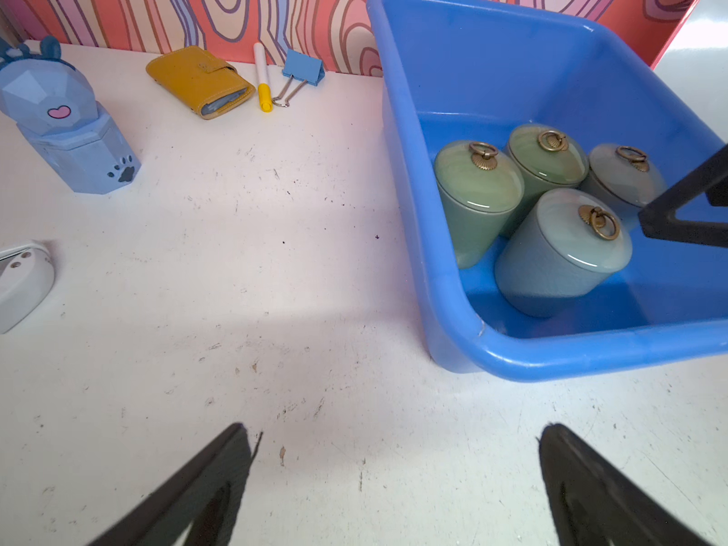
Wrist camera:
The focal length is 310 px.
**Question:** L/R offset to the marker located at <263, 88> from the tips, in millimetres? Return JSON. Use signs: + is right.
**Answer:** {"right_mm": -164}

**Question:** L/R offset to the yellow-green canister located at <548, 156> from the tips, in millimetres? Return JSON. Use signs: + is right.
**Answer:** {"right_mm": 141}

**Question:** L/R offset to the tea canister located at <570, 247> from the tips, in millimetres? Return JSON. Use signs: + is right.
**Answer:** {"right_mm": 132}

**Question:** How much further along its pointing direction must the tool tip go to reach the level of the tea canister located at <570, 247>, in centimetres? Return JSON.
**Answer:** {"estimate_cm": 14.8}

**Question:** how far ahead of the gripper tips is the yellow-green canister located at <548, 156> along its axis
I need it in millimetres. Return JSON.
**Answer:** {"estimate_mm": 228}

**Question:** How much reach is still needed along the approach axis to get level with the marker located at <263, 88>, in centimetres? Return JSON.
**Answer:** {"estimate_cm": 37.8}

